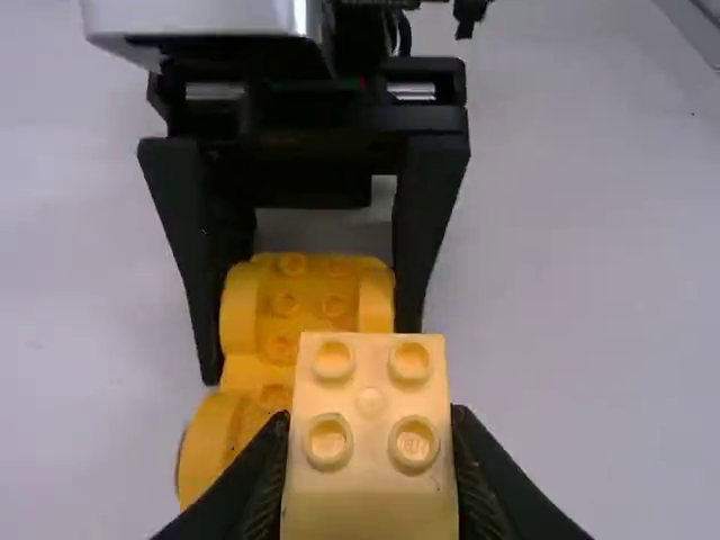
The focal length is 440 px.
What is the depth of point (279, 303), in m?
0.140
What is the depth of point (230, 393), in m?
0.129
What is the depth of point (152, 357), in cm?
16.3
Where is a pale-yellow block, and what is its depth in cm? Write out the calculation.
Pixel: (371, 485)
Opposite edges: (289, 434), (451, 434)
Size in the image = 451 - 289 = 162 px
True size ~ 3.1 cm
Depth = focal length * true size / size in the image = 440 * 3.1 / 162 = 8.4 cm
